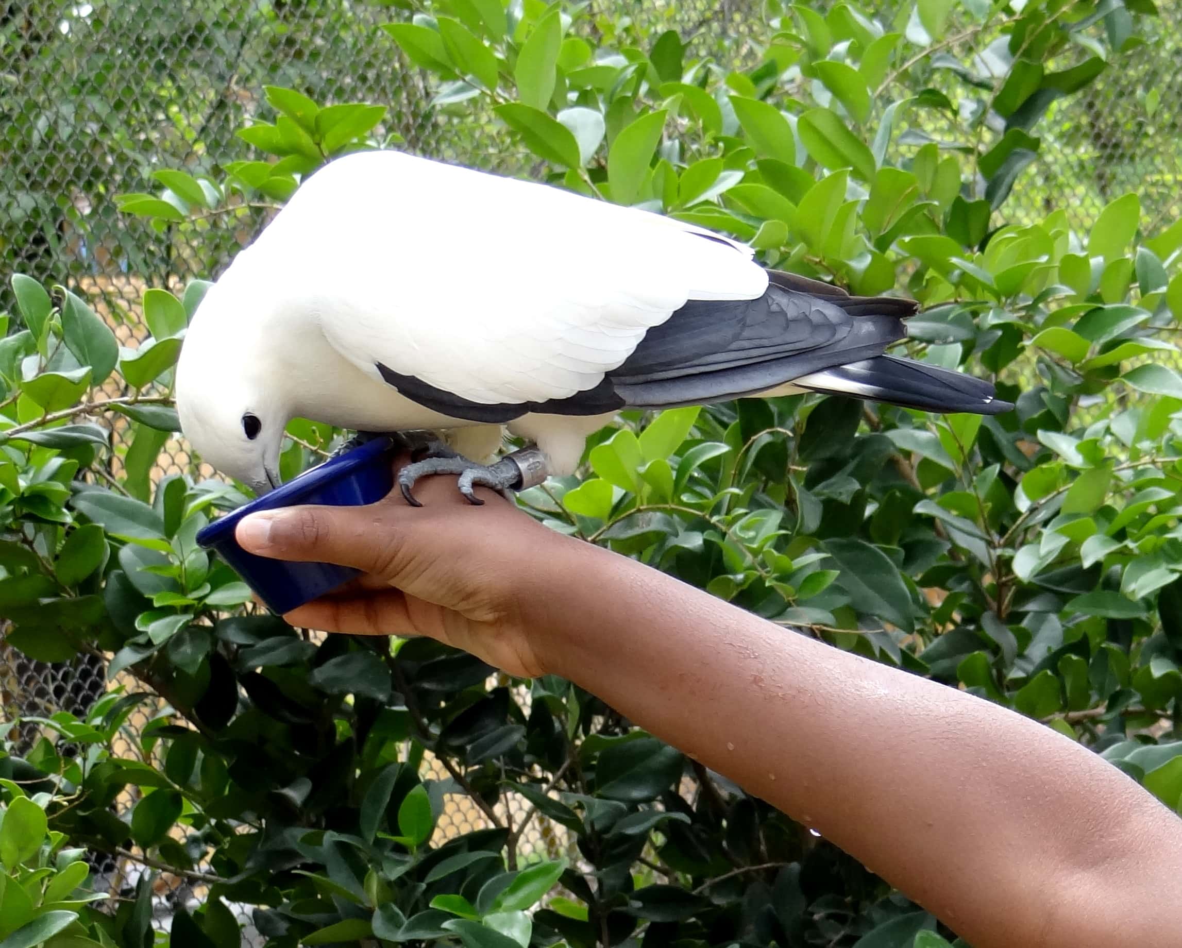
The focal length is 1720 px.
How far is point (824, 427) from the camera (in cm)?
68.4
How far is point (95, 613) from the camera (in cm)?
63.2
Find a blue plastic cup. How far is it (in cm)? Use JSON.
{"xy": [304, 489], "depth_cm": 58.3}
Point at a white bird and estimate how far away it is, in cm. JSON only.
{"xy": [507, 323], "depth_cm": 58.8}
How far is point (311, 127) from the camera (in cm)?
70.8
